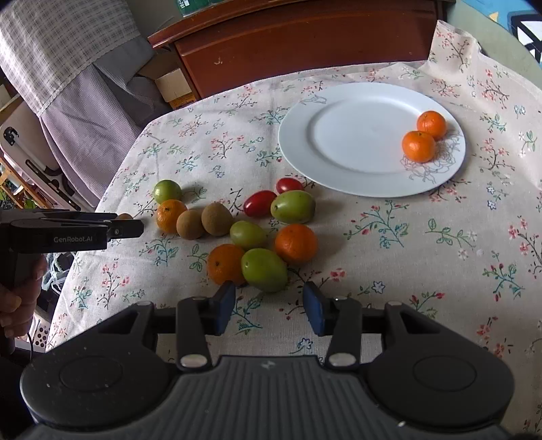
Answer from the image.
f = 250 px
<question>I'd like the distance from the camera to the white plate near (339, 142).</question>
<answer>245 millimeters from the camera.</answer>
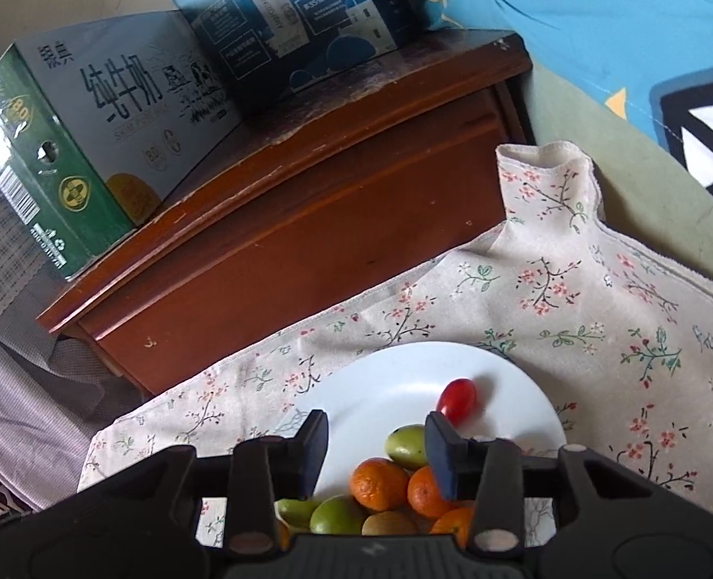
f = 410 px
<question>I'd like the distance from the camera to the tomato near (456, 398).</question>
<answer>231 millimeters from the camera.</answer>
